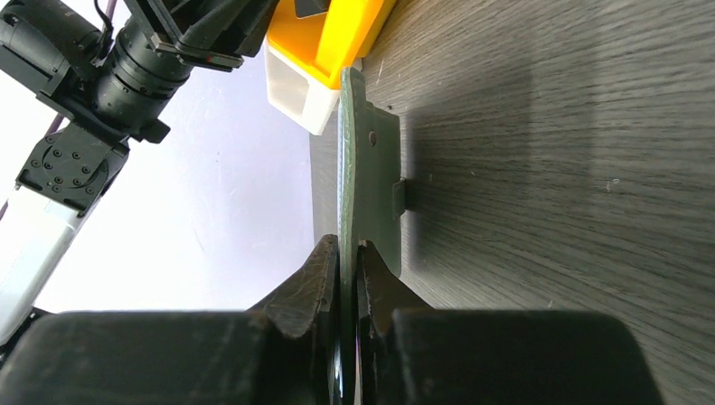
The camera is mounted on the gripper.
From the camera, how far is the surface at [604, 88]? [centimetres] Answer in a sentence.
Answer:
Relative to the camera, the surface at [604, 88] sits at a depth of 10.7 centimetres.
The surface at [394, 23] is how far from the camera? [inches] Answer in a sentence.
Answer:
From the lens, the surface at [394, 23] is about 10.1 inches away.
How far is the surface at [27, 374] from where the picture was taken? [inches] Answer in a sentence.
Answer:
The distance between the lens and the surface at [27, 374] is 1.2 inches.
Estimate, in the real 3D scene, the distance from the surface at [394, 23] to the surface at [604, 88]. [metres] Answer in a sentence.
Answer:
The direct distance between the surface at [394, 23] and the surface at [604, 88] works out to 0.178 metres.
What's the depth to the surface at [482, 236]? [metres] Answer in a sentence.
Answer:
The camera sees the surface at [482, 236] at a depth of 0.172 metres.
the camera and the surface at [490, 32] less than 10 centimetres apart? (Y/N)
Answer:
N
